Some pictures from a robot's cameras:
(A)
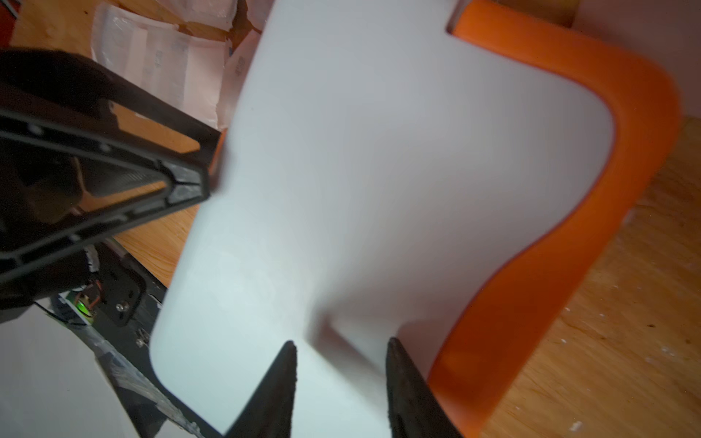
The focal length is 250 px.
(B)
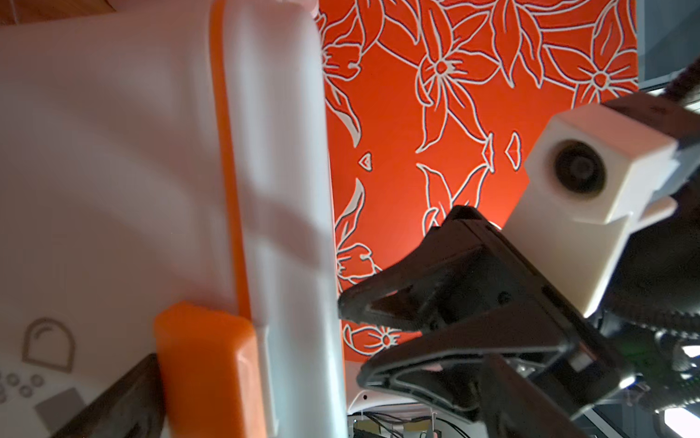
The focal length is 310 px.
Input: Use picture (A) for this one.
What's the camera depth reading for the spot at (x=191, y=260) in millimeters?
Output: 117 millimetres
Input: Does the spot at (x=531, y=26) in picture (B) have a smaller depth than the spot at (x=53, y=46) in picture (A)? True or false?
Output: false
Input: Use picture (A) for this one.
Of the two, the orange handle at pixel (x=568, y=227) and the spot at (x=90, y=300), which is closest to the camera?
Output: the orange handle at pixel (x=568, y=227)
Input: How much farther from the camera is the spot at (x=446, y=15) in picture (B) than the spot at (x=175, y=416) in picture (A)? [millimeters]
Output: 412 millimetres
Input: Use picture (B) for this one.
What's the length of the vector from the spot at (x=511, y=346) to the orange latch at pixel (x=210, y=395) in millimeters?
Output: 115 millimetres
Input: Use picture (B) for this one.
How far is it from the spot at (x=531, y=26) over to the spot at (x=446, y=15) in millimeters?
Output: 204 millimetres
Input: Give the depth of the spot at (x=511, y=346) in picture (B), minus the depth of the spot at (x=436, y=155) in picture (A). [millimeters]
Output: 47 millimetres
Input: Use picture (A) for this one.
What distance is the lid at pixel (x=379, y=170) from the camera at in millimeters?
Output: 94 millimetres
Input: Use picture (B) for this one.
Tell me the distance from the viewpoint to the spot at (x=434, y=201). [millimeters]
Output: 794 millimetres
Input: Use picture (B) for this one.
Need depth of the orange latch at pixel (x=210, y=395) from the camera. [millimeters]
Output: 78 millimetres
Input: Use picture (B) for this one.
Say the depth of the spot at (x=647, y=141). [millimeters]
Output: 108 millimetres
